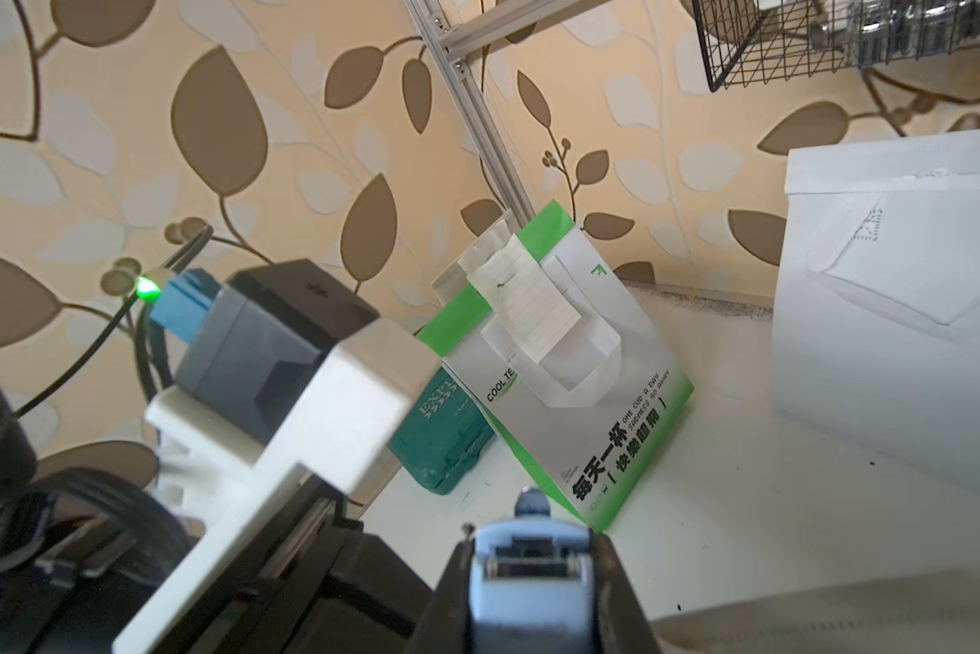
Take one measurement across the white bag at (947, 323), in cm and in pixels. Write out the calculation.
True span ≈ 25.5 cm
Edge pixels: (947, 135), (947, 477)
Span in pixels = 477 - 135 = 342 px
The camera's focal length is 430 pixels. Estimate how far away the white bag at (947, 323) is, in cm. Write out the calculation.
Depth = focal length × true span / span in pixels = 430 × 25.5 / 342 = 32.1 cm
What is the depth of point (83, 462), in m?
0.47
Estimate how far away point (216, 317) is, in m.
0.10
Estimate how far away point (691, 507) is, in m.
0.44
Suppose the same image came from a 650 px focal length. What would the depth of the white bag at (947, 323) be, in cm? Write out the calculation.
Depth = focal length × true span / span in pixels = 650 × 25.5 / 342 = 48.5 cm
